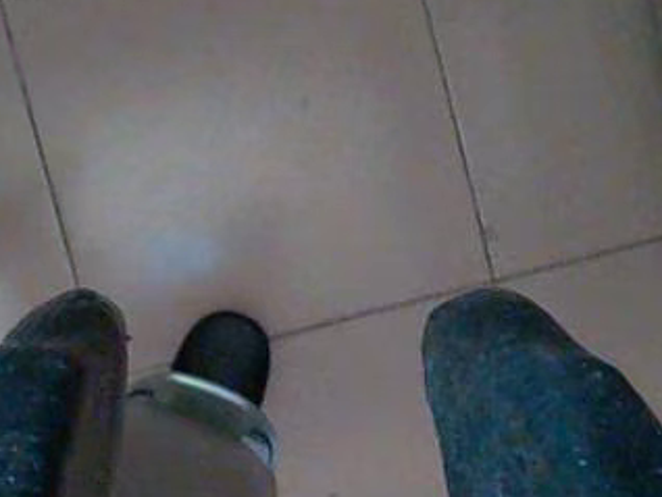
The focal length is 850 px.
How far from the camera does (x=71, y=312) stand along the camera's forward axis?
0.083 metres

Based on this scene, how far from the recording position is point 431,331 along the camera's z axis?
0.337 feet

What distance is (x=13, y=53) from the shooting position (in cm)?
58.7

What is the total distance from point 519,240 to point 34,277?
0.359m

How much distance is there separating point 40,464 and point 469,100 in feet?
1.924

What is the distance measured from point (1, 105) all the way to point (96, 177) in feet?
0.291

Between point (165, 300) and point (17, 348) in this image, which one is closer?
point (17, 348)

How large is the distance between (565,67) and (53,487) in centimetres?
61.4

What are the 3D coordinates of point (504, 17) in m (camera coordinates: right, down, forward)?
(0.121, -0.164, 0.622)

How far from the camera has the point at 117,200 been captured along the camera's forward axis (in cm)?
60.3

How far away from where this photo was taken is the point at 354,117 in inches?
24.21

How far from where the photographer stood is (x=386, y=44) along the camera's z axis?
614mm

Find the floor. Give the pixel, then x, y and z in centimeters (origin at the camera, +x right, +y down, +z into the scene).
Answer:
(219, 98), at (-8.2, -10.9, 60.6)

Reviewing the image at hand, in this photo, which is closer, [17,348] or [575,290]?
[17,348]

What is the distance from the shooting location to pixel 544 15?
24.57 inches

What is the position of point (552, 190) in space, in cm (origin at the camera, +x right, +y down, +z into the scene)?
(15.7, -4.1, 63.1)

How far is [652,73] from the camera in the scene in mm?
631
